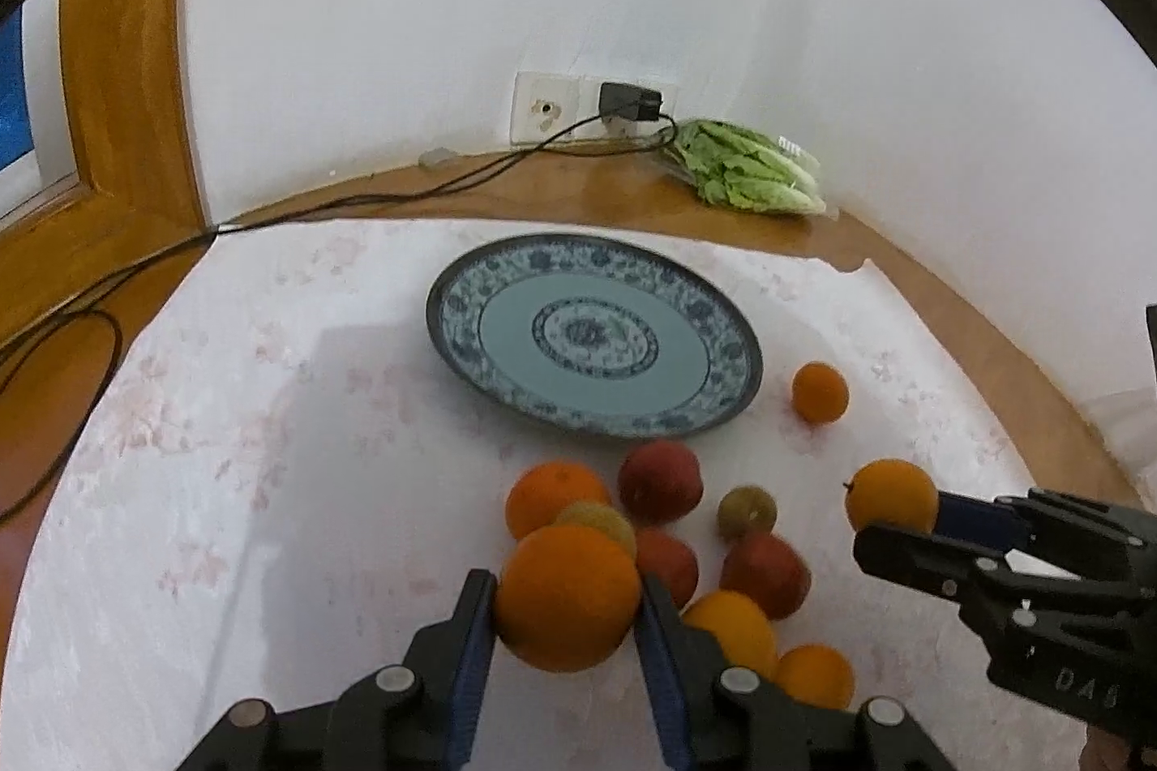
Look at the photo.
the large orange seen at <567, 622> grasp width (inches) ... 1.3
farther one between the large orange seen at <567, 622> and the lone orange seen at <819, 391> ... lone orange
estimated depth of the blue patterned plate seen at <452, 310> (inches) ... 9.6
